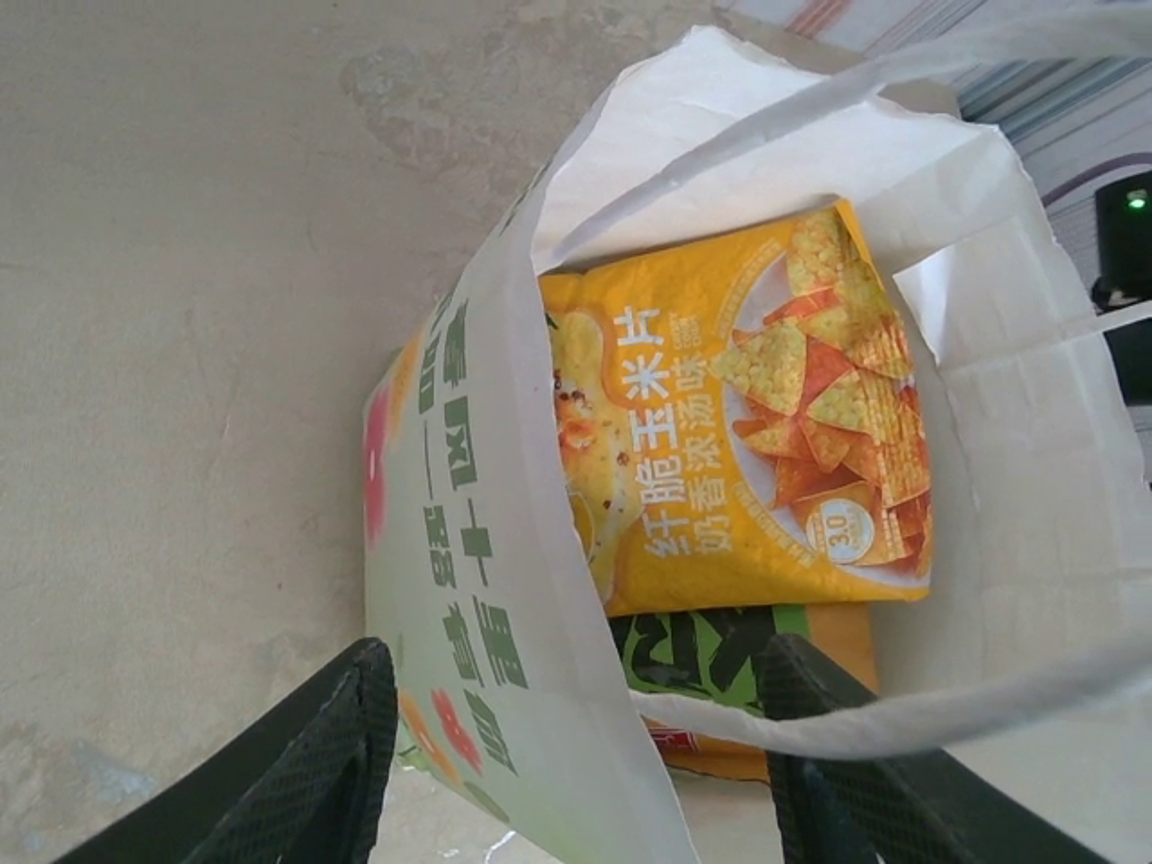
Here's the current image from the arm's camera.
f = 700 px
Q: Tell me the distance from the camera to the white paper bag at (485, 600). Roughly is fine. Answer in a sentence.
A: It's 15 cm away.
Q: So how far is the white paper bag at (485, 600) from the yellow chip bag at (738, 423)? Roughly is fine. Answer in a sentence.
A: It's about 12 cm.
